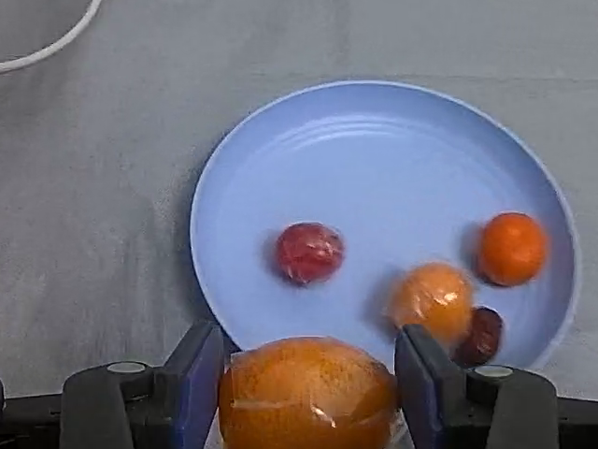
Judging by the image, how wide do you think the red fruit at (310, 253) is?
[a] 3 cm
[b] 2 cm
[c] 5 cm
Answer: a
Let me check the distance from the red fruit at (310, 253) to the blue plate at (404, 167).
[a] 9 cm
[b] 2 cm
[c] 5 cm
[d] 3 cm
Answer: a
Which sits further from the lens, the blue plate or the red fruit at (310, 253)?
[a] the red fruit
[b] the blue plate
Answer: b
